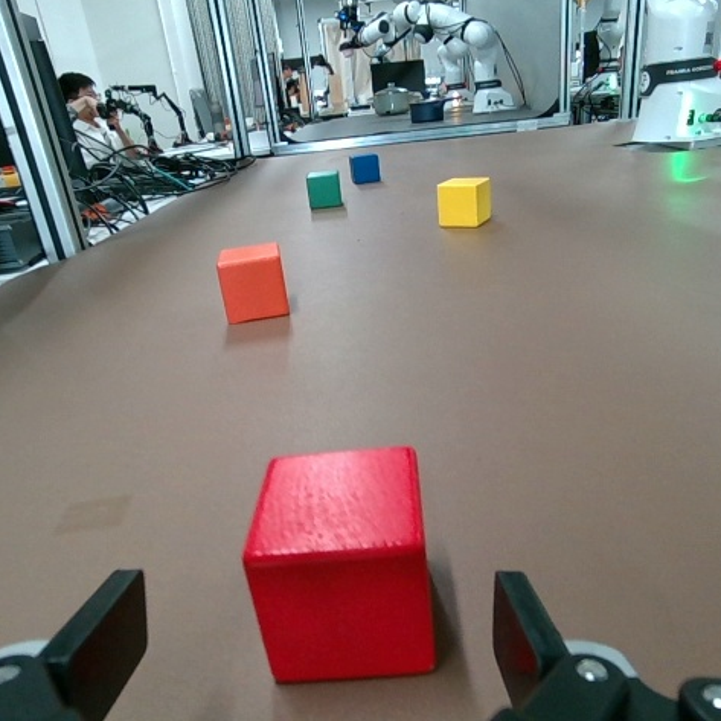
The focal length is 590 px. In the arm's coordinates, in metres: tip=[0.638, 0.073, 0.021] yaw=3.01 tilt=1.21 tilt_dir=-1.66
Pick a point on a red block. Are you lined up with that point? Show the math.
Red block: pixel (334, 561)
Spot straight below the gripper: (321, 584)
Offset right in the picture ≈ 0.006 m
Offset up in the picture ≈ -0.004 m
Picture right, in the arm's axes = (cos(yaw), sin(yaw)) = (cos(3.01), sin(3.01)) = (-0.991, 0.131)
Picture up, in the arm's axes = (-sin(yaw), cos(yaw)) = (-0.131, -0.991)
Move = offset right · picture right + offset up · picture up = 0.006 · (-0.991, 0.131) + (-0.004) · (-0.131, -0.991) = (-0.005, 0.005) m
Target = tip + move = (0.638, 0.073) + (-0.005, 0.005) = (0.633, 0.078) m
Length of the move = √((-0.005)² + 0.005²) = 0.007 m
Lined up (within 0.02 m)? 0.007 < 0.02, so yes
